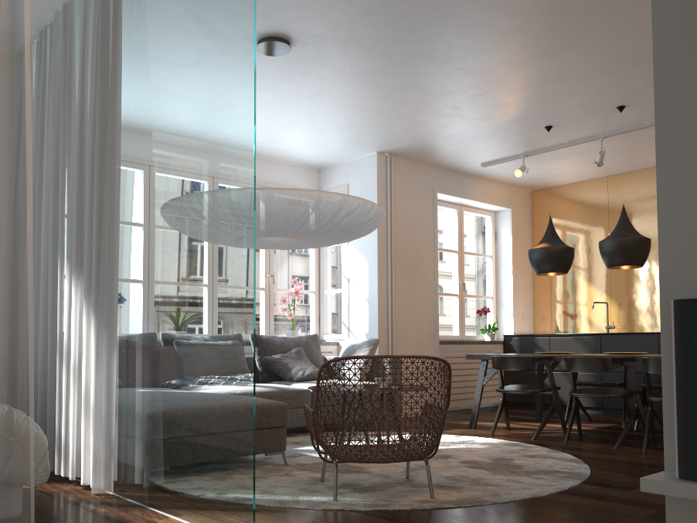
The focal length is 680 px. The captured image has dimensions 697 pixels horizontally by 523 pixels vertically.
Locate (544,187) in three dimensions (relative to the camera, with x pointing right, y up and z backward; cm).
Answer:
(253, 95, -895)

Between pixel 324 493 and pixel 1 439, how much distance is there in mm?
1810

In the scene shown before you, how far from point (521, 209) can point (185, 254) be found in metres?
6.64

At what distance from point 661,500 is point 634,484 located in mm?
390

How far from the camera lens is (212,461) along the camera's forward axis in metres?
2.76

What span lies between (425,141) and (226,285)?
4.54 m

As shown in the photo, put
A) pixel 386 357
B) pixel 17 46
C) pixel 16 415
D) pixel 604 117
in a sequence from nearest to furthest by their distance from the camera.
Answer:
1. pixel 16 415
2. pixel 17 46
3. pixel 386 357
4. pixel 604 117

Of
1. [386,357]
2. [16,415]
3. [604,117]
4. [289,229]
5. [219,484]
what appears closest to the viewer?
[16,415]

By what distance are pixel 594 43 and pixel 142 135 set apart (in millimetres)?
3098

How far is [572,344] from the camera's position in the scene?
7734mm

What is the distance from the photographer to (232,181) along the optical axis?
2.79 metres

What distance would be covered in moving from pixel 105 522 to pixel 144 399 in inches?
23.6

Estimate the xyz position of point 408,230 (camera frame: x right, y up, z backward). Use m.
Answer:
(0.65, 0.33, -7.48)

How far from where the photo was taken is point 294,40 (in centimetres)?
466

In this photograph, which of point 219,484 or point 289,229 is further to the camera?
point 289,229

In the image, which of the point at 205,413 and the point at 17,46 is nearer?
the point at 17,46

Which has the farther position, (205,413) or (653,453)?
(653,453)

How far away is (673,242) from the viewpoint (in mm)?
462

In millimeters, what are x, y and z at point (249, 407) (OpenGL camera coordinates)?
(-378, -559, -2587)

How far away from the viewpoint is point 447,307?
173 ft

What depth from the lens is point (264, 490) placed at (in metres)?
3.48

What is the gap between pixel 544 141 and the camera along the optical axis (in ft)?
22.8

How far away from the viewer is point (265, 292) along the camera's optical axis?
23.9 feet
